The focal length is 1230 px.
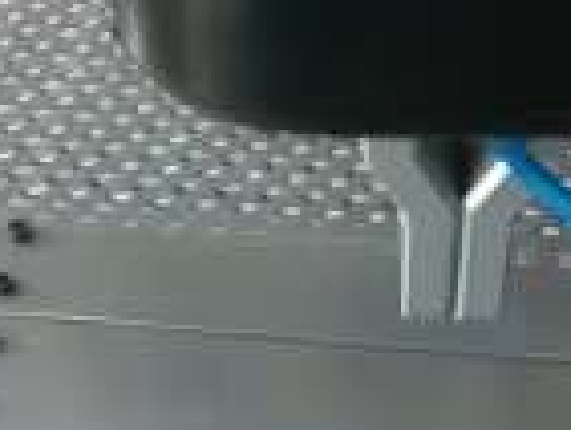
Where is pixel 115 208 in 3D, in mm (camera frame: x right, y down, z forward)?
(-78, -3, 573)

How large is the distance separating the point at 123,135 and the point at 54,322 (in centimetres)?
11.4

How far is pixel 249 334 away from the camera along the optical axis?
524mm

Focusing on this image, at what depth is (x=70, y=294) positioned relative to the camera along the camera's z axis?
54.1 centimetres

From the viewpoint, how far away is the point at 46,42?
2.141 feet

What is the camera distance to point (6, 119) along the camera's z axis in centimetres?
61.5

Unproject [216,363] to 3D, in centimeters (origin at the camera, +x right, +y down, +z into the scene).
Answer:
(-2.9, 6.2, 51.5)

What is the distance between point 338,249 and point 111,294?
4.02 inches

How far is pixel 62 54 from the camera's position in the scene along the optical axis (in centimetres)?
64.6

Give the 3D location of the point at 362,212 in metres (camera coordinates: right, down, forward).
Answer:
(0.036, -0.001, 0.568)

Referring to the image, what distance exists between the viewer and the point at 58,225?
0.57 metres

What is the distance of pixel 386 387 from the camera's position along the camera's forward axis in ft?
1.66

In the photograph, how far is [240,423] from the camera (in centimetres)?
49.5

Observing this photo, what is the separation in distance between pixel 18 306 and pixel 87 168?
3.31 inches

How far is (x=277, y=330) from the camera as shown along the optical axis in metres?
0.53
